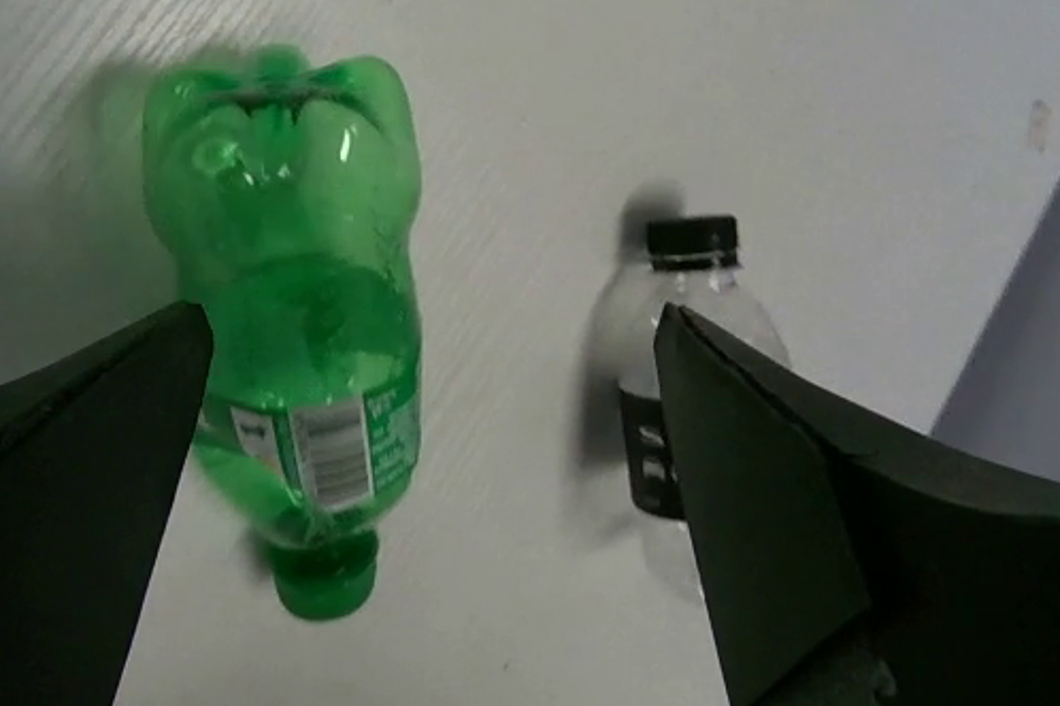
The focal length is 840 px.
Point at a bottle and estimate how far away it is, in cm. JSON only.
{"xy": [282, 171], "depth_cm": 16.3}
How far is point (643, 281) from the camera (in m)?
0.312
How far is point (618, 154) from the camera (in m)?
0.294
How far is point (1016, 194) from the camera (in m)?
0.457
